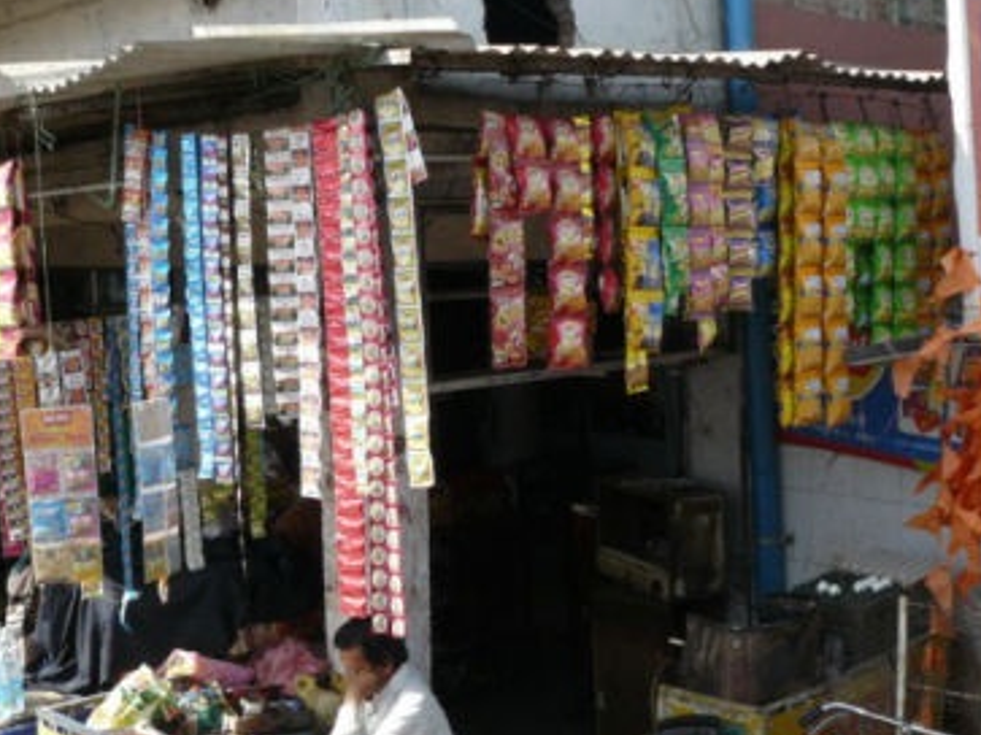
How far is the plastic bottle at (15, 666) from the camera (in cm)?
525.4
